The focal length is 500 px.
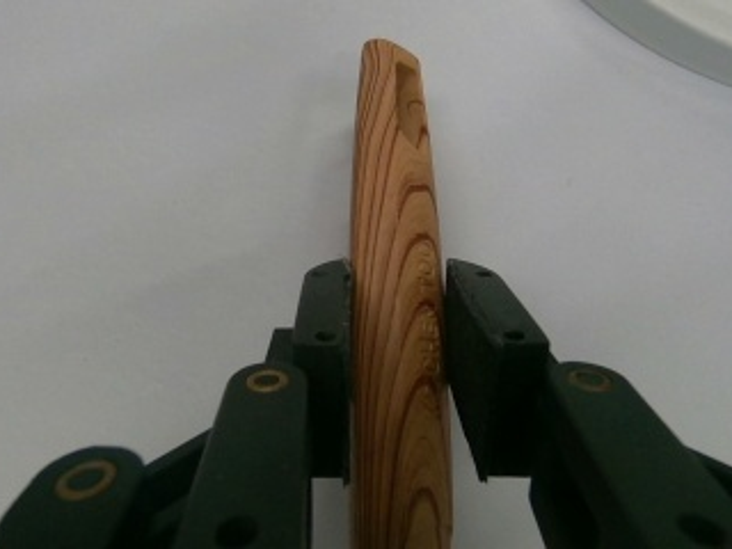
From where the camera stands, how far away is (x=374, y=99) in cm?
10.7

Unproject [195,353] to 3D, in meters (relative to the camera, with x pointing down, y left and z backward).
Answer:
(0.019, 0.042, -0.121)

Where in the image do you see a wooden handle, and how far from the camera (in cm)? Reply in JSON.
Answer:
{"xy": [399, 229], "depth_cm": 9.6}

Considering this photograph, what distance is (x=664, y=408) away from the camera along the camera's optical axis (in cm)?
12.5

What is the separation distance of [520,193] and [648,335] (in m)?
0.05

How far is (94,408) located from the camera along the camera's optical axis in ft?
0.38

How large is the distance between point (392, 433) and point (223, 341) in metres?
0.06

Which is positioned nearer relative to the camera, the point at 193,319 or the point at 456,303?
the point at 456,303

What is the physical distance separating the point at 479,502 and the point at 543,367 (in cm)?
5.8

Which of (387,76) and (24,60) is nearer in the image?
(387,76)

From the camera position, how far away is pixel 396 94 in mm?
108

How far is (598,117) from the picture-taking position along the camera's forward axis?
0.14m

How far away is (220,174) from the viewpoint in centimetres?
13.3

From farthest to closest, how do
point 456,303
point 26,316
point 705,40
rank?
1. point 705,40
2. point 26,316
3. point 456,303

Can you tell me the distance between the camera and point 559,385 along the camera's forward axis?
0.231 ft

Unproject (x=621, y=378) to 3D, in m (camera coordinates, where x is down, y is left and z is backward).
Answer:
(0.015, -0.036, -0.072)

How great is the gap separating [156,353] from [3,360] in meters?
0.04

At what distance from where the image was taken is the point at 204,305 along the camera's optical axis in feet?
0.41
